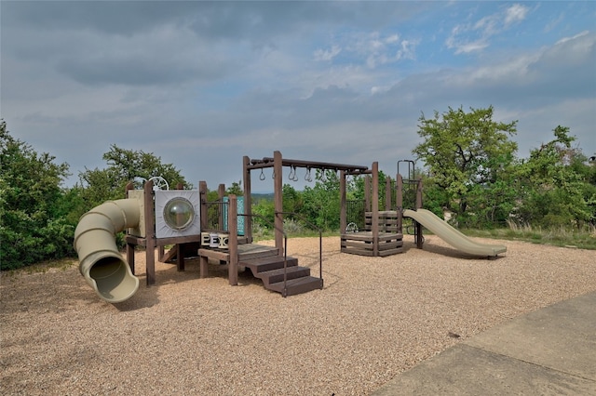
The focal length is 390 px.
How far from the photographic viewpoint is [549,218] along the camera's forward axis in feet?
50.1

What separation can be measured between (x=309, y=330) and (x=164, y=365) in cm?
164

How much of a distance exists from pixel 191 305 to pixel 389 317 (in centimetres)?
280

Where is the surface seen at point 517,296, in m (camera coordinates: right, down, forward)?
(3.48, 1.56, 6.11)

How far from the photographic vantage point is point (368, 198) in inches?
436

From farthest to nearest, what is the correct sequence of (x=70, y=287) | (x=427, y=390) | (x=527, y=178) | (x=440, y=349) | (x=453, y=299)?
(x=527, y=178), (x=70, y=287), (x=453, y=299), (x=440, y=349), (x=427, y=390)

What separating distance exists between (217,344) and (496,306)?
13.1ft

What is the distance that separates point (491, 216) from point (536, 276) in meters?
10.0

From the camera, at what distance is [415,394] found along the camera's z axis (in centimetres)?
301

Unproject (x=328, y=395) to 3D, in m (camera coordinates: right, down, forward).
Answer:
(0.24, 1.56, 3.04)

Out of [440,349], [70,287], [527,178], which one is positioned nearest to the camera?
[440,349]

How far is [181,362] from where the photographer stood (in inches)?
144

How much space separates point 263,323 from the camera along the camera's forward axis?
188 inches

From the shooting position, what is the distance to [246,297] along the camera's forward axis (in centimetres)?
605

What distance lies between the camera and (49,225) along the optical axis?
9.38 meters

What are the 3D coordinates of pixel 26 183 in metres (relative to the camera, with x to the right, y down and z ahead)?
(-6.55, -0.35, 9.30)

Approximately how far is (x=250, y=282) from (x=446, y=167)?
1322 centimetres

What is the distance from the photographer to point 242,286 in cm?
675

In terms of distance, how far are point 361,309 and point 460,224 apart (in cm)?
1310

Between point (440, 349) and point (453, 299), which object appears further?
point (453, 299)

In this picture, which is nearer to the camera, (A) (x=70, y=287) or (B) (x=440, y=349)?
(B) (x=440, y=349)

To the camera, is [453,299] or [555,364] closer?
[555,364]

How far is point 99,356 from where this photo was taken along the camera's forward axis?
3.81m
